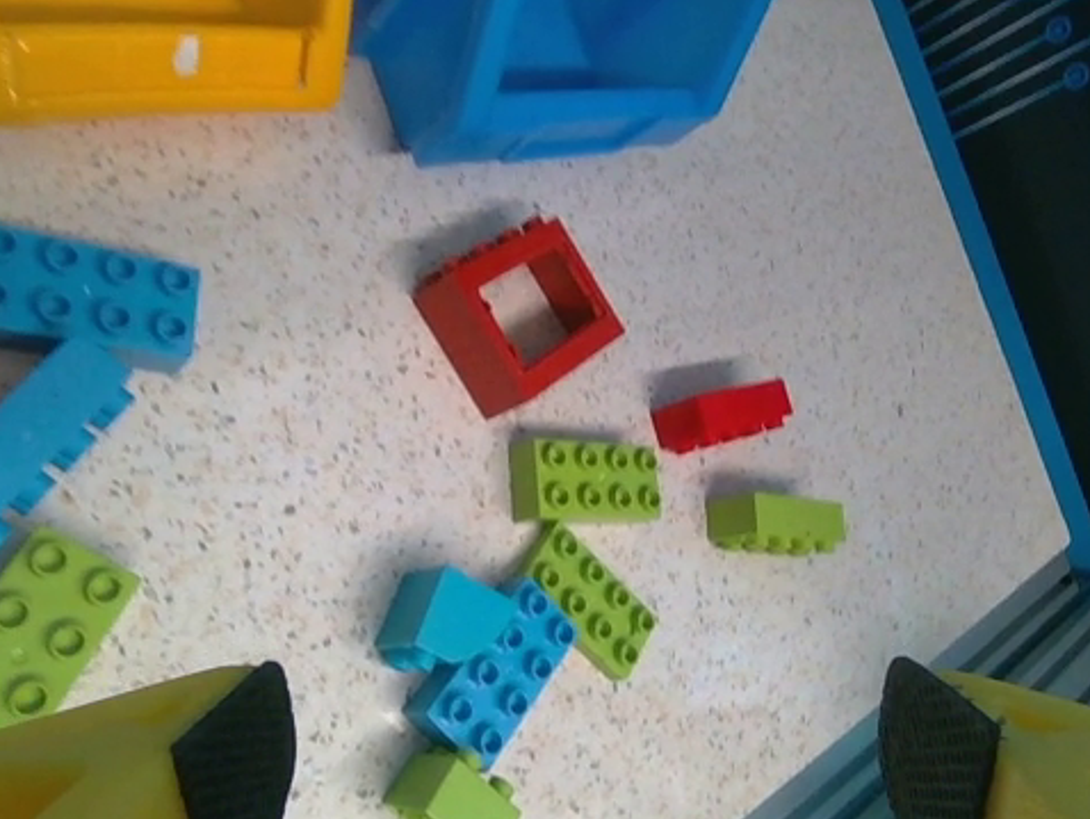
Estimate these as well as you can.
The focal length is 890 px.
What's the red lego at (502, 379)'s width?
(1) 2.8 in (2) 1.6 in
(1)
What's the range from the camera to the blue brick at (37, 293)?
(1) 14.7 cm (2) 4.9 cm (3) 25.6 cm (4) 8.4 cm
(3)
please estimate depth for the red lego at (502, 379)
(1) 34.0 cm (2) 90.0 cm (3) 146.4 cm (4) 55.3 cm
(1)
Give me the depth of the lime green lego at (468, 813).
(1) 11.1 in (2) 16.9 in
(1)
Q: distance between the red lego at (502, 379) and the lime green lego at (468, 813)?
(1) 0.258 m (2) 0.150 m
(2)
